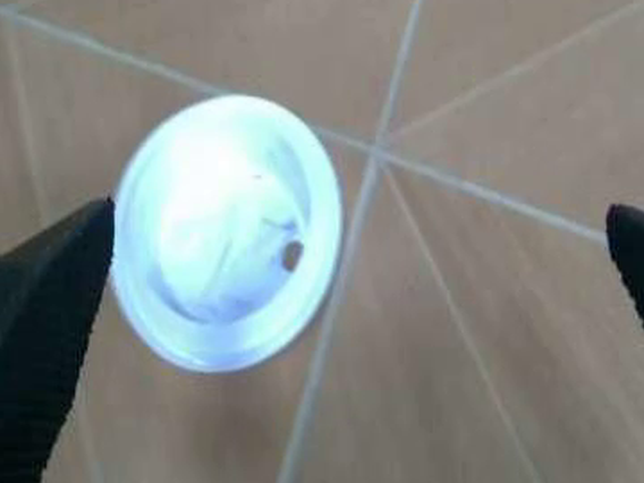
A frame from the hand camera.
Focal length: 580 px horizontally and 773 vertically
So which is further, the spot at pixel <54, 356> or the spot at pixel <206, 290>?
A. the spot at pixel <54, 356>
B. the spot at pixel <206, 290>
B
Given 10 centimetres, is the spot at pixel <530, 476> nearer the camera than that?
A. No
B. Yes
A
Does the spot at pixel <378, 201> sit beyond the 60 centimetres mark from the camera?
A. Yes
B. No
B
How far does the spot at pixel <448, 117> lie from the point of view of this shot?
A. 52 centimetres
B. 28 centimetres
B
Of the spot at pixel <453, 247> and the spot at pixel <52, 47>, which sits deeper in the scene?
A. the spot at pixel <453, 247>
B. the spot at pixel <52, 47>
B
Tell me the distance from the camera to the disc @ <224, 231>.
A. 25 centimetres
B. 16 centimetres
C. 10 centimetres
A
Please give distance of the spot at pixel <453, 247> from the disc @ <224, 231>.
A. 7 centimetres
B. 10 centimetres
B
